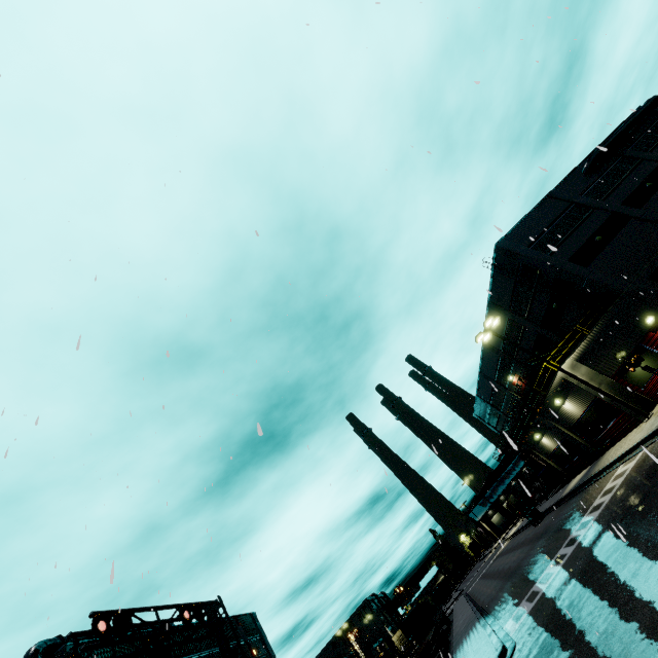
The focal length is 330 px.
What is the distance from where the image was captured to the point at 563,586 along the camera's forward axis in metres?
12.0

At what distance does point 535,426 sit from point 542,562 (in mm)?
14430

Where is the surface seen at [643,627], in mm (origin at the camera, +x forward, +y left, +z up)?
(6164, -5885, -5596)

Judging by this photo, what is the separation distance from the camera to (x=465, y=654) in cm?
1744

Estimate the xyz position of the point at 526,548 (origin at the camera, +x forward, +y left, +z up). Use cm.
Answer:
(2795, -1682, -1865)

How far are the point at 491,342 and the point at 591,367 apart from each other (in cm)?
1965

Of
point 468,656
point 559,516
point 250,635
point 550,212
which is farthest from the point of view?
point 250,635

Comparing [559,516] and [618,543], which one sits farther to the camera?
[559,516]

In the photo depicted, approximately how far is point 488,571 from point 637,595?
50.8 meters

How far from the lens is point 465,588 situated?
67.8m

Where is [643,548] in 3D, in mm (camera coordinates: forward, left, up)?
(8492, -8107, -5666)

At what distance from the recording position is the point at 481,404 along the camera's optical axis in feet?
182

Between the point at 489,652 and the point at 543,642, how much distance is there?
478 cm

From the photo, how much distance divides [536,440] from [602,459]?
30.1 ft

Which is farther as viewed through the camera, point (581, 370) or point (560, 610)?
point (581, 370)

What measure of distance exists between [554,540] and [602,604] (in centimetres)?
1438

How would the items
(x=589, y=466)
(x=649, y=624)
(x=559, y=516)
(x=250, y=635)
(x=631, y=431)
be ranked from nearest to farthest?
(x=649, y=624)
(x=631, y=431)
(x=559, y=516)
(x=589, y=466)
(x=250, y=635)

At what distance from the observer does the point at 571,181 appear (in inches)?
1254

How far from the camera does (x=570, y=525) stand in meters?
18.7

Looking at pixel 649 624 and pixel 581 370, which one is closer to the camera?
pixel 649 624

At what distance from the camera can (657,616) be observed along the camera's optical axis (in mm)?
6023

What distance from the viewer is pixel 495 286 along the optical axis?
33.7 m

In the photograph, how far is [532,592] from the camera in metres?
15.6
